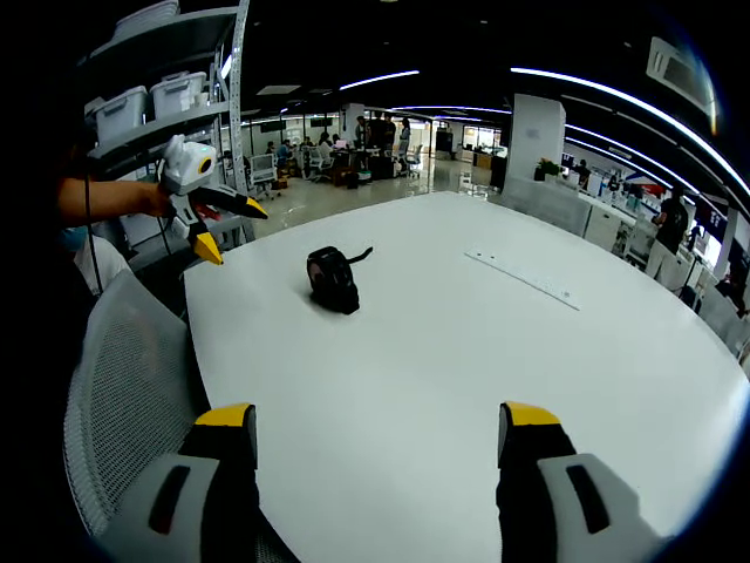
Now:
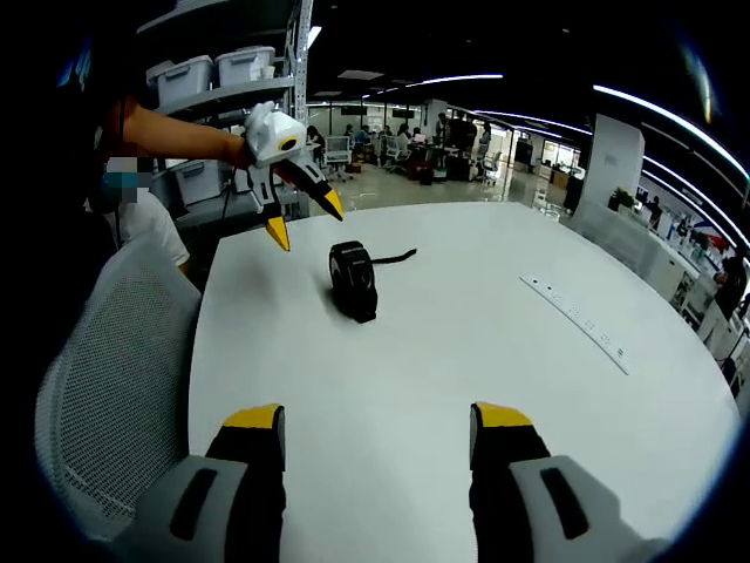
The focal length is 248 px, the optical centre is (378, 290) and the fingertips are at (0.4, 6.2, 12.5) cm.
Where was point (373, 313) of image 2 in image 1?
[357, 305]
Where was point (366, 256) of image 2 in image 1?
[342, 257]
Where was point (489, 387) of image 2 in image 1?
[467, 357]
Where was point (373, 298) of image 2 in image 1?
[354, 292]
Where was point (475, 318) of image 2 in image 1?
[439, 292]
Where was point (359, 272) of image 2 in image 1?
[341, 271]
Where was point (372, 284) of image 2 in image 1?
[351, 280]
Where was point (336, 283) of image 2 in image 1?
[317, 286]
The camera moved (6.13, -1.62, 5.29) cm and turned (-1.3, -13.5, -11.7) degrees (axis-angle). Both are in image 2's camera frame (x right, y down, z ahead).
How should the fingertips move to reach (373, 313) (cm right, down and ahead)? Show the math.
Match in image 1: (357, 305)
Lens distortion: small
Corrected for the turn = (357, 305) rotated by (1.3, 13.5, 11.7) degrees = (413, 301)
Disparity in x = 413 - 373 = 40 px
Pixels from centre = 413 - 378 = 35 px
Depth = (focal length * move right - pixels from centre * move ahead) / disparity = (248 * 6.13 - 35 * 5.29) / 40 = (1520.24 - 185.15) / 40 = 1335.09 / 40 = 33.4 cm
Right of the camera: about -0.8 cm
Down from the camera: about 3.2 cm
Offset = (right, down, depth) - fingertips = (-0.8, 3.2, 33.4) - (0.4, 6.2, 12.5) = (-1.2, -3.0, 20.9) cm
If I closed now, would that point be between the fingertips? no
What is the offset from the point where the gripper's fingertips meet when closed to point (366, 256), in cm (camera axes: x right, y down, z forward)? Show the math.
Match in image 1: (342, 257)
Lens distortion: small
Corrected for the turn = (342, 257) rotated by (1.3, 13.5, 11.7) degrees = (408, 251)
Disparity in x = 408 - 366 = 42 px
Pixels from centre = 408 - 378 = 30 px
Depth = (focal length * move right - pixels from centre * move ahead) / disparity = (248 * 6.13 - 30 * 5.29) / 42 = (1520.24 - 158.7) / 42 = 1361.54 / 42 = 32.4 cm
Right of the camera = (x - centre x) * depth / focal length = (366 - 378) * 32.4 / 248 = -1.6 cm
Down from the camera = (y - centre y) * depth / focal length = (256 - 290) * 32.4 / 248 = -4.4 cm
Offset = (right, down, depth) - fingertips = (-1.6, -4.4, 32.4) - (0.4, 6.2, 12.5) = (-2.0, -10.6, 19.9) cm
If I closed now, would that point be between the fingertips? no
